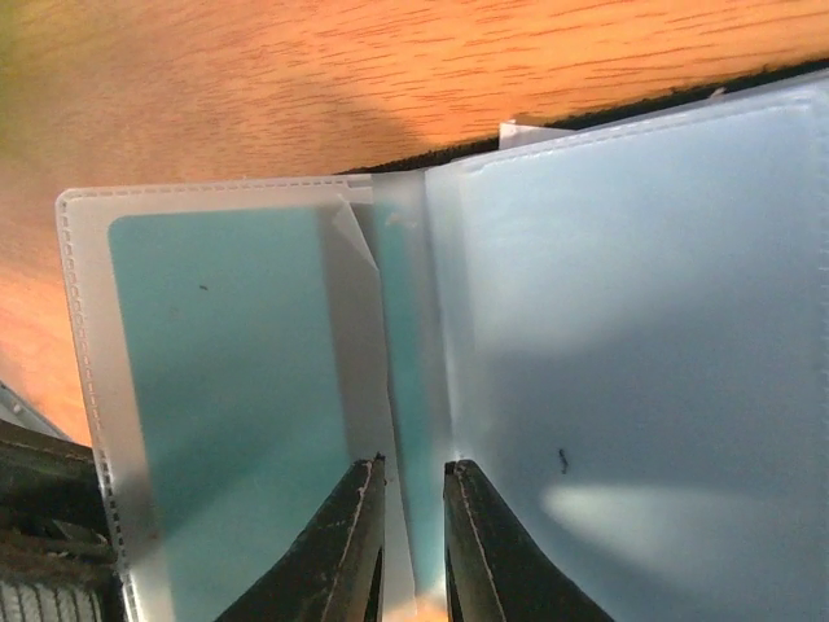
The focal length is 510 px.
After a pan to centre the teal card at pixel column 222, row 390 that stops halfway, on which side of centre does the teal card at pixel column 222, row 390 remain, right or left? left
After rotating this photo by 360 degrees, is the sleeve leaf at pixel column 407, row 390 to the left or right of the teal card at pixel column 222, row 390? right
